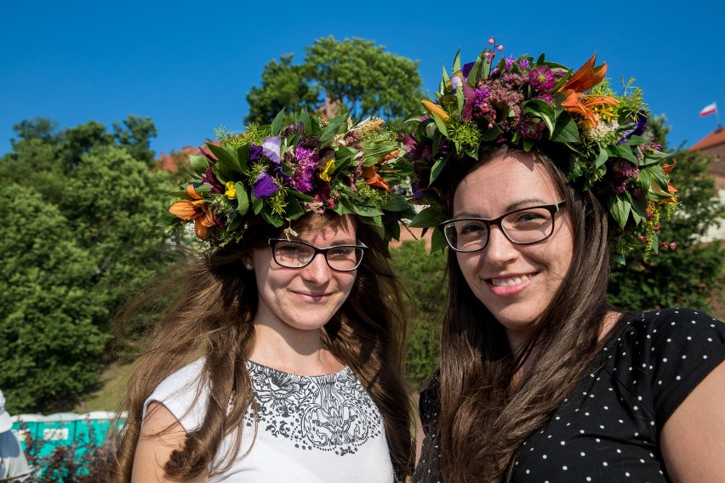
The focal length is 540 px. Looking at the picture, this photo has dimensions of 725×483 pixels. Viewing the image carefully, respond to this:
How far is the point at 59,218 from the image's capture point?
34.7ft

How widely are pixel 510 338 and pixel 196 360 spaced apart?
135 centimetres

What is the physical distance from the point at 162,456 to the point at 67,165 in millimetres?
31831

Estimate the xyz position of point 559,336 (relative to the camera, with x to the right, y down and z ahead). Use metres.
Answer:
(0.70, 0.34, 1.93)

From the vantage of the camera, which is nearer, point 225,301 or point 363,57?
point 225,301

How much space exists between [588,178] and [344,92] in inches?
1034

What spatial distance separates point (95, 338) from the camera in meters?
10.3

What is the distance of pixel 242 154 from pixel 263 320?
2.57 feet

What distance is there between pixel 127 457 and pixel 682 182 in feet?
30.7

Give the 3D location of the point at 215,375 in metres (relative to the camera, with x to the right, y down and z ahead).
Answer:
(-0.61, 0.55, 2.26)

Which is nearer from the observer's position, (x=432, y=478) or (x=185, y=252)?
(x=432, y=478)

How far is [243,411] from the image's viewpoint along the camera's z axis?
7.18 ft

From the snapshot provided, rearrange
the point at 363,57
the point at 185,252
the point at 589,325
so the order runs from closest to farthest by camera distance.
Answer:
the point at 589,325 → the point at 185,252 → the point at 363,57

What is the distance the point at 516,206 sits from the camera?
1961mm

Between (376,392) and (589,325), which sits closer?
(589,325)

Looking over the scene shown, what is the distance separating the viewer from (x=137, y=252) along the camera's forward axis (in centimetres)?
1134

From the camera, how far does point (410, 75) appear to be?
89.8 ft

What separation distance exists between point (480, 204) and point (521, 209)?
0.53 feet

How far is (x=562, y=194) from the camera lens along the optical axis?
79.2 inches

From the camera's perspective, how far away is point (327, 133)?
244 cm

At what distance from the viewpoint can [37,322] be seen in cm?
979

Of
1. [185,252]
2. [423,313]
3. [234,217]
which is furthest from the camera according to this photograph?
[423,313]

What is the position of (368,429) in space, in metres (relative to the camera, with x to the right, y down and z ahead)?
(0.02, 0.84, 2.44)
